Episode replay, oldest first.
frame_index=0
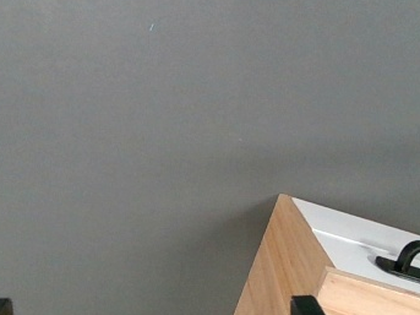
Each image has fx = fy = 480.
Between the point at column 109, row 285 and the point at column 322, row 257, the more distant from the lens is the point at column 109, row 285.
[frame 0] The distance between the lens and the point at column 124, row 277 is 0.622 m.
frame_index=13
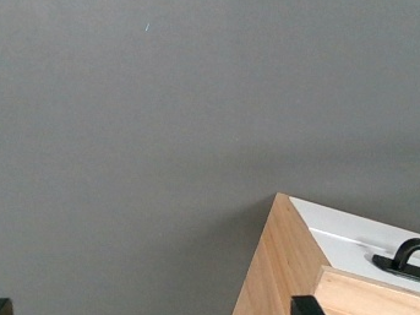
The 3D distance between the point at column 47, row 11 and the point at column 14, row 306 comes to 0.387 m.
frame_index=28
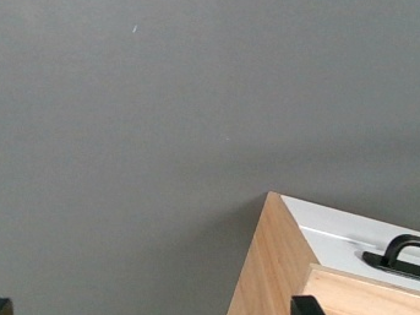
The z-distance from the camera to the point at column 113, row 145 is 0.576 m.
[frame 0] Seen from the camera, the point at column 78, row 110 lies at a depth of 0.564 m.
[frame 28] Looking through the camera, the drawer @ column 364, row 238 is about 0.515 m away.
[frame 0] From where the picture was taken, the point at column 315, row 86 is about 0.572 m away.
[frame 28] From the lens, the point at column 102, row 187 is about 0.589 m away.
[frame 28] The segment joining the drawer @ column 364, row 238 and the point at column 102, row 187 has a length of 0.311 m.
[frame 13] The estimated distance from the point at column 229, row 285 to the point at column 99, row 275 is 0.171 m.
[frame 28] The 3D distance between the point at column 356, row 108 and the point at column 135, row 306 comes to 0.382 m.
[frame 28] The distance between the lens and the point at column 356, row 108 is 0.581 m.
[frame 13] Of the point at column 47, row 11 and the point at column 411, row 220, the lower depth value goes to the point at column 47, row 11.
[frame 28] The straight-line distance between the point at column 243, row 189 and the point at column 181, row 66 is 0.169 m.
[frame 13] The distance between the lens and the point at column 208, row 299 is 0.634 m.
